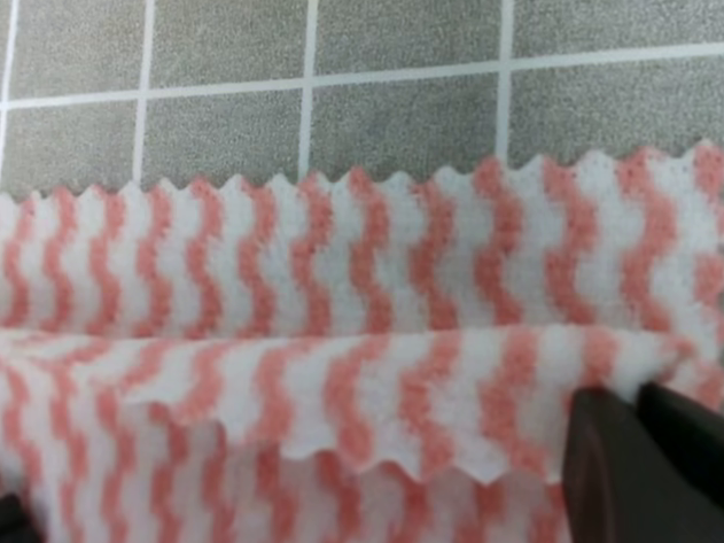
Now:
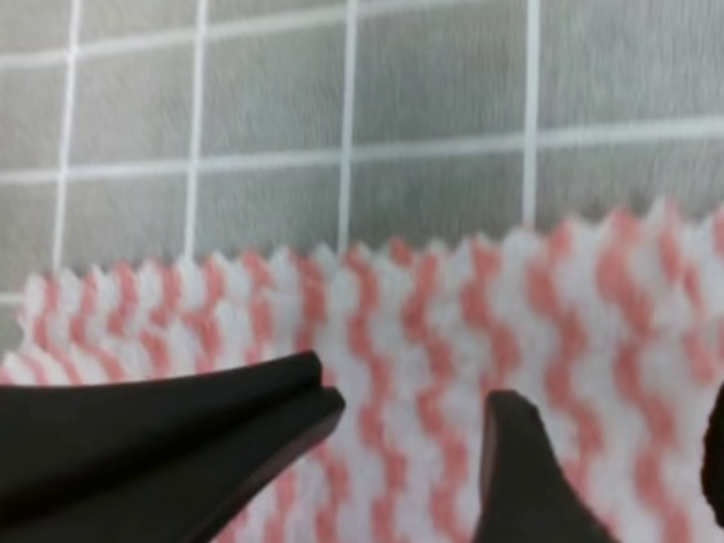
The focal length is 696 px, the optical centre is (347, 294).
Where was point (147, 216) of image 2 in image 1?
[91, 147]
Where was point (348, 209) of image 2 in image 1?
[308, 140]
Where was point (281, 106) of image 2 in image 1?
[240, 30]
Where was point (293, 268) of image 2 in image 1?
[245, 196]
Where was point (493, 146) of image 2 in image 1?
[465, 72]
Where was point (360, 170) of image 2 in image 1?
[323, 97]
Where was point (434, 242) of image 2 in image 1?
[398, 175]
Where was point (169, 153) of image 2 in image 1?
[118, 80]
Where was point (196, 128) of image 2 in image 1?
[148, 53]
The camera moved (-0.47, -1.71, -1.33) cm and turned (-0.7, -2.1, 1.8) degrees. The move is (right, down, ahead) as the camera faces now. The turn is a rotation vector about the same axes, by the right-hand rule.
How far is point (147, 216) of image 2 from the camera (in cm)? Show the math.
In image 1: (91, 147)
Lens distortion: small
Corrected for the turn = (91, 147) rotated by (0.7, 2.1, -1.8) degrees = (114, 148)
Parallax in y = 148 − 216 = -68 px
Pixels from centre = 148 − 294 = -146 px
Depth = (focal length × move down − pixels from centre × move ahead) / parallax = (696 × (-1.71) − (-146) × (-1.33)) / (-68) = (-1190.16 − 194.18) / (-68) = -1384.34 / (-68) = 20.4 cm
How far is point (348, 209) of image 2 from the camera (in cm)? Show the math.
In image 1: (308, 140)
Lens distortion: small
Corrected for the turn = (308, 140) rotated by (0.7, 2.1, -1.8) degrees = (329, 132)
Parallax in y = 132 − 209 = -77 px
Pixels from centre = 132 − 294 = -162 px
Depth = (focal length × move down − pixels from centre × move ahead) / parallax = (696 × (-1.71) − (-162) × (-1.33)) / (-77) = (-1190.16 − 215.46) / (-77) = -1405.62 / (-77) = 18.3 cm
